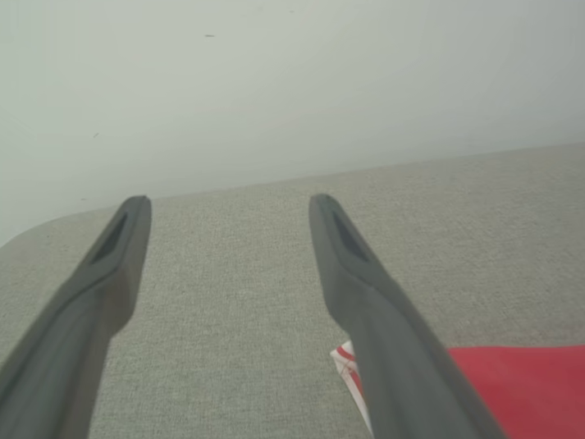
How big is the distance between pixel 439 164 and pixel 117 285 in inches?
17.03

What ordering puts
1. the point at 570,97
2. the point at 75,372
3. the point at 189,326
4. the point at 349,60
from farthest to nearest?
the point at 570,97 > the point at 349,60 > the point at 189,326 > the point at 75,372

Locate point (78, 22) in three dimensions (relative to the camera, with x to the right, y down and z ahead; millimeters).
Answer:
(-292, -269, 496)

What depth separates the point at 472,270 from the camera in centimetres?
30.9

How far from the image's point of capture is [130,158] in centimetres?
61.4

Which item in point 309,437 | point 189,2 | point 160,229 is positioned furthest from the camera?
point 189,2

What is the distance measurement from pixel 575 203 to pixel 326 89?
33.4 centimetres

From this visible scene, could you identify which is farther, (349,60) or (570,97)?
(570,97)

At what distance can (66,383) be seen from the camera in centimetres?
6.2

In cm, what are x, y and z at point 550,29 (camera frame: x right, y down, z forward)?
(35.6, -26.3, 56.3)

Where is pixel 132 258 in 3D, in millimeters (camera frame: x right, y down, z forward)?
(-35, 9, 85)

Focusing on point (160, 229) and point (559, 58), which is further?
point (559, 58)

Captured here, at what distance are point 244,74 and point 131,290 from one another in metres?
0.520

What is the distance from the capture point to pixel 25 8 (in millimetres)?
479

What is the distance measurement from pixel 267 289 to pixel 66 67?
460 millimetres

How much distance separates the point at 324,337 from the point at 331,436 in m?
0.062

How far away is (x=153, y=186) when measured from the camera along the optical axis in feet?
2.103

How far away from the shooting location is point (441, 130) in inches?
24.79

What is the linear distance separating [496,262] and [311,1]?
39.4 centimetres

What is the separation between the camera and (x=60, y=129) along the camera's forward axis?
0.578 meters

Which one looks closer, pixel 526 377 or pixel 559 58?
pixel 526 377

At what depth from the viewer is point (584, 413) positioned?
21.8cm

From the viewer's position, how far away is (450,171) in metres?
0.441
